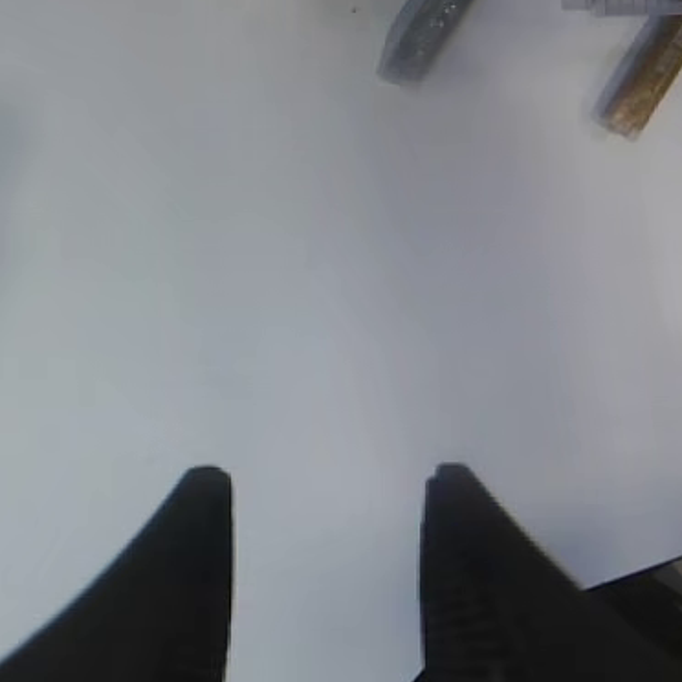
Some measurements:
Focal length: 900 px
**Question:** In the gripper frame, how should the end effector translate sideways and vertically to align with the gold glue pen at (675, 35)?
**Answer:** 129 millimeters right, 40 millimeters up

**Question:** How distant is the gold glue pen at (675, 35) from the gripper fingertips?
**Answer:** 279 millimeters

